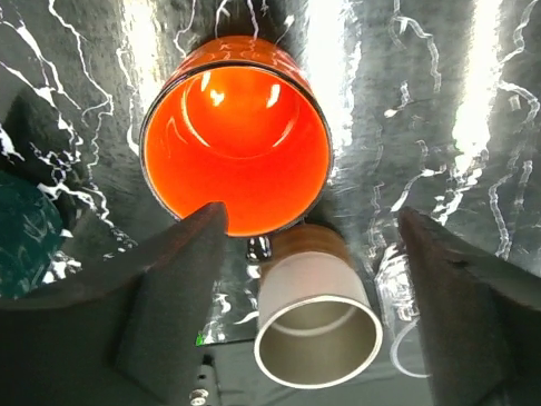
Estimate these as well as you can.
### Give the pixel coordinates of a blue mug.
Not in frame

### Give a pixel on the orange mug, and its distance along the optical axis in centimetres.
(x=237, y=150), 27.5 centimetres

### Point to a brown-and-cream cup, then give the depth in centimetres.
(x=317, y=317), 32.0 centimetres

